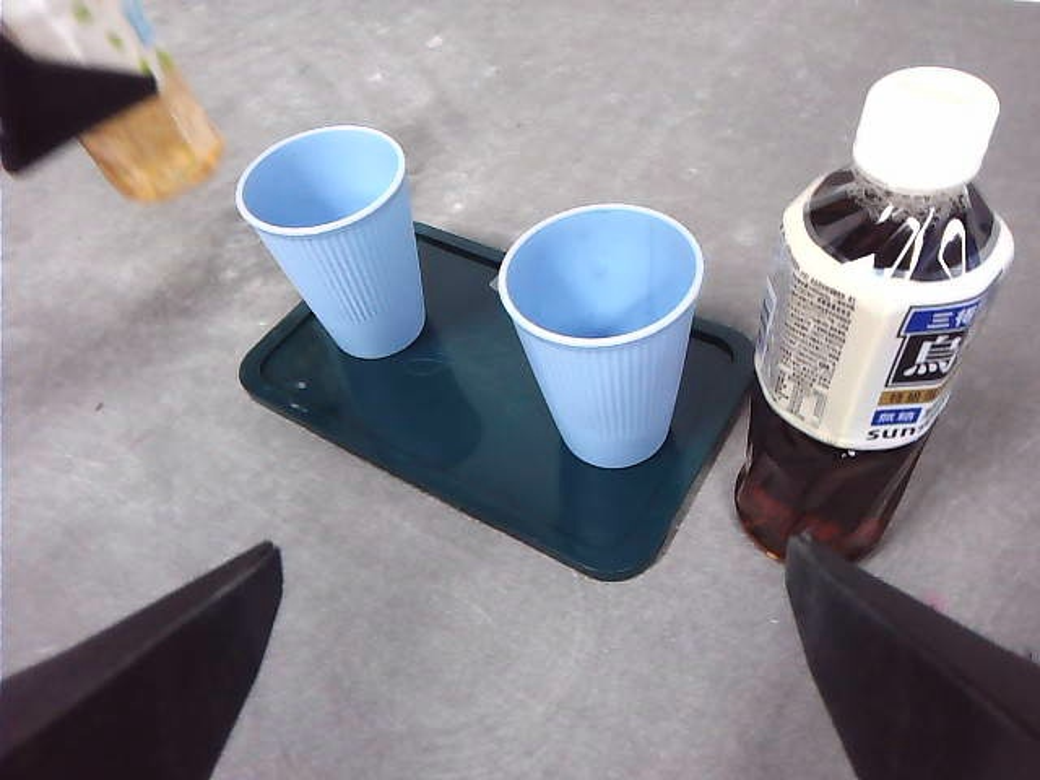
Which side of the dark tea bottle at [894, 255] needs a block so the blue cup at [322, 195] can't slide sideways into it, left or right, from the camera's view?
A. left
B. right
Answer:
A. left
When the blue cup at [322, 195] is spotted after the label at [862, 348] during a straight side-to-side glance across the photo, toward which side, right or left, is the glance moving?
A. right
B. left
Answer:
B. left
